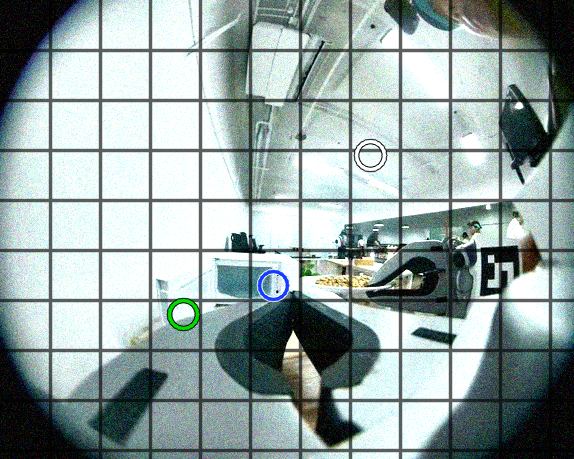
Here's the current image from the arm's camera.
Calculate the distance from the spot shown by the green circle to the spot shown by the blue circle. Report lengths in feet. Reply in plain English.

The distance separating the spot shown by the green circle and the spot shown by the blue circle is roughly 1.3 ft.

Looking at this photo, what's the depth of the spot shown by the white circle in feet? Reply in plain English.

From the viewpoint of this photo, the spot shown by the white circle is 9.7 ft away.

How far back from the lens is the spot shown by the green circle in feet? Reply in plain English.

The photo places the spot shown by the green circle at a depth of 0.9 ft.

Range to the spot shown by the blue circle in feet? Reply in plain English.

From the viewpoint of this photo, the spot shown by the blue circle is 2.1 ft away.

